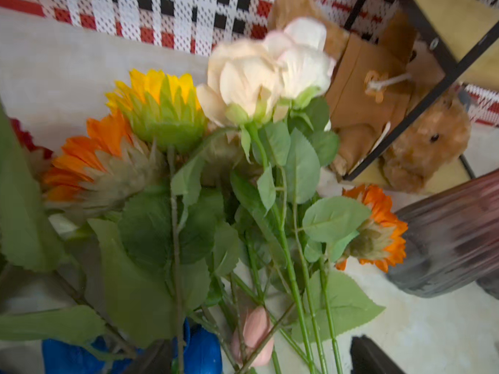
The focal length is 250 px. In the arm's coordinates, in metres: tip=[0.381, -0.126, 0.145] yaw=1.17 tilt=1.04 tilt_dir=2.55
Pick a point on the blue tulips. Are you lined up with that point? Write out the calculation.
Blue tulips: at (203, 356)
Spot straight below the gripper: (216, 359)
Offset right in the picture ~ -0.009 m
Offset up in the picture ~ 0.001 m
Picture right, in the arm's axes = (cos(yaw), sin(yaw)) = (cos(1.17), sin(1.17)) = (0.390, 0.921)
Picture up, in the arm's axes = (-sin(yaw), cos(yaw)) = (-0.921, 0.390)
Move = offset right * picture right + offset up * picture up = -0.009 * (0.390, 0.921) + 0.001 * (-0.921, 0.390) = (-0.004, -0.008) m
Goal = tip + move = (0.381, -0.126) + (-0.004, -0.008) = (0.377, -0.134) m
Distance to move = sqrt((-0.004)**2 + (-0.008)**2) = 0.009 m
Lined up (within 0.02 m)? 0.009 < 0.02, so yes
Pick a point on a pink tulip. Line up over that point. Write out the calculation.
Pink tulip: at (254, 335)
Spot straight below the gripper: (216, 359)
Offset right in the picture ~ 0.029 m
Offset up in the picture ~ 0.017 m
Picture right, in the arm's axes = (cos(yaw), sin(yaw)) = (cos(1.17), sin(1.17)) = (0.390, 0.921)
Picture up, in the arm's axes = (-sin(yaw), cos(yaw)) = (-0.921, 0.390)
Move = offset right * picture right + offset up * picture up = 0.029 * (0.390, 0.921) + 0.017 * (-0.921, 0.390) = (-0.004, 0.033) m
Goal = tip + move = (0.381, -0.126) + (-0.004, 0.033) = (0.377, -0.093) m
Distance to move = sqrt((-0.004)**2 + 0.033**2) = 0.033 m
Already lined up (within 0.02 m)? 0.033 >= 0.02, so no
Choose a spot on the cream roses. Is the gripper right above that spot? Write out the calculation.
Cream roses: at (267, 73)
Spot straight below the gripper: (216, 359)
Offset right in the picture ~ 0.007 m
Offset up in the picture ~ 0.178 m
Picture right, in the arm's axes = (cos(yaw), sin(yaw)) = (cos(1.17), sin(1.17)) = (0.390, 0.921)
Picture up, in the arm's axes = (-sin(yaw), cos(yaw)) = (-0.921, 0.390)
Move = offset right * picture right + offset up * picture up = 0.007 * (0.390, 0.921) + 0.178 * (-0.921, 0.390) = (-0.161, 0.076) m
Goal = tip + move = (0.381, -0.126) + (-0.161, 0.076) = (0.220, -0.050) m
Distance to move = sqrt((-0.161)**2 + 0.076**2) = 0.178 m
Lined up (within 0.02 m)? 0.178 >= 0.02, so no
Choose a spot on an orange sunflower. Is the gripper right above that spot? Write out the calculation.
Orange sunflower: at (97, 160)
Spot straight below the gripper: (216, 359)
Offset right in the picture ~ -0.101 m
Offset up in the picture ~ 0.110 m
Picture right, in the arm's axes = (cos(yaw), sin(yaw)) = (cos(1.17), sin(1.17)) = (0.390, 0.921)
Picture up, in the arm's axes = (-sin(yaw), cos(yaw)) = (-0.921, 0.390)
Move = offset right * picture right + offset up * picture up = -0.101 * (0.390, 0.921) + 0.110 * (-0.921, 0.390) = (-0.141, -0.050) m
Goal = tip + move = (0.381, -0.126) + (-0.141, -0.050) = (0.240, -0.176) m
Distance to move = sqrt((-0.141)**2 + (-0.050)**2) = 0.150 m
Lined up (within 0.02 m)? 0.150 >= 0.02, so no
